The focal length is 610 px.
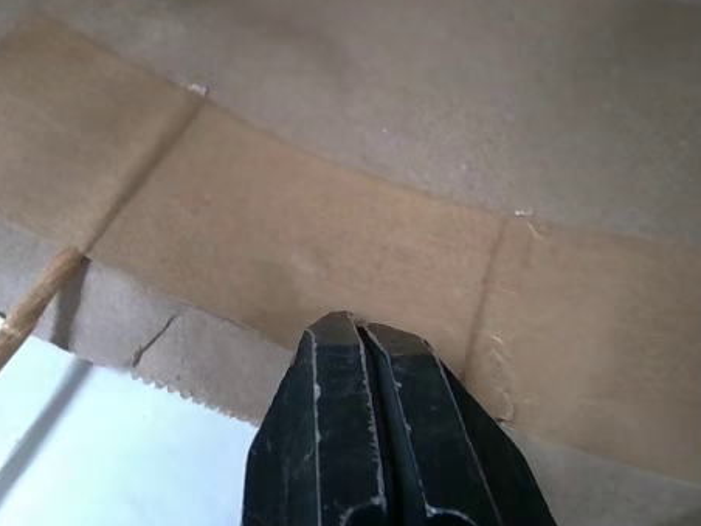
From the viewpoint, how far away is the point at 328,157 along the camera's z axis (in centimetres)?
12.7

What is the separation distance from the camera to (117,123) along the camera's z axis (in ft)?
0.41

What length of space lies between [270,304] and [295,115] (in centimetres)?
4.6

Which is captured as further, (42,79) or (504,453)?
(42,79)

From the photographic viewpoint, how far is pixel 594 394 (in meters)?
0.10

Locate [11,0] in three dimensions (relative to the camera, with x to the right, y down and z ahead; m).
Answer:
(-0.078, -0.061, 0.136)

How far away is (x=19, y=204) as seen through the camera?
0.11 metres

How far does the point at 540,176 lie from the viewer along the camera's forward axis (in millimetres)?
125

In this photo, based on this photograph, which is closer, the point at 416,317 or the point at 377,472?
the point at 377,472

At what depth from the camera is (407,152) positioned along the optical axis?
0.13m

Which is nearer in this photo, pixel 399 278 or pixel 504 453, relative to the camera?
pixel 504 453

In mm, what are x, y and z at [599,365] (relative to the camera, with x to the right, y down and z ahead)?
(41, 17, 104)

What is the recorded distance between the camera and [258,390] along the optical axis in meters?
0.10

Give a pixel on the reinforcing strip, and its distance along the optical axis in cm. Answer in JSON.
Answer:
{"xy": [287, 245], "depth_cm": 11.4}

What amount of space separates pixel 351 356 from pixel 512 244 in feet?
0.17

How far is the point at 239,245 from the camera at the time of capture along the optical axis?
4.42 inches

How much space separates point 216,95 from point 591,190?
0.263 ft
